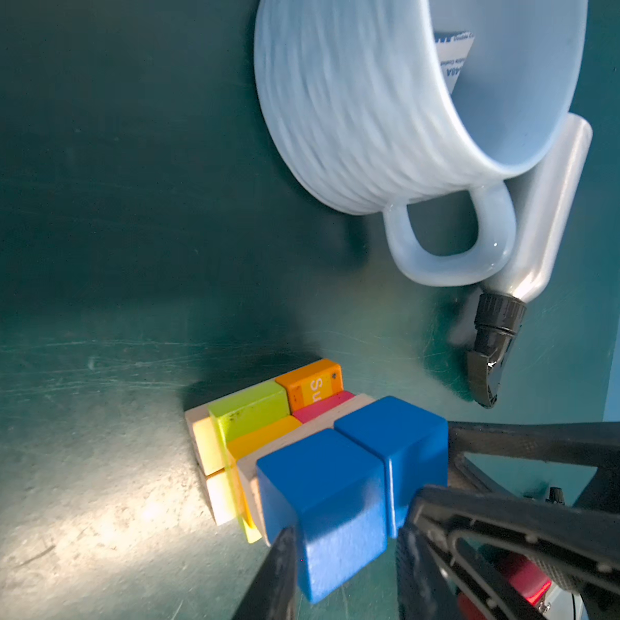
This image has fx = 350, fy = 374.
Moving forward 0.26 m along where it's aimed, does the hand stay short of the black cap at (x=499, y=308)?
no

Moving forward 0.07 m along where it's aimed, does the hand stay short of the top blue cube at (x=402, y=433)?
no

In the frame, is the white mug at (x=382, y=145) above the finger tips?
Yes.

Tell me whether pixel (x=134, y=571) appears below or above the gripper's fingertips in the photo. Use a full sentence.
Pixel (x=134, y=571) appears below the gripper's fingertips in the photo.

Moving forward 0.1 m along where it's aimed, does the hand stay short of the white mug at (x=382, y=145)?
no

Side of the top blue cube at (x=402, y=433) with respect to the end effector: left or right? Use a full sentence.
To reach the top blue cube at (x=402, y=433), the hand has to go right.

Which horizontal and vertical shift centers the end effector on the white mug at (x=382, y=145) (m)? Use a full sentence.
In the wrist camera view, aligning the jaws with the white mug at (x=382, y=145) takes a move of 0.013 m right and 0.090 m up.

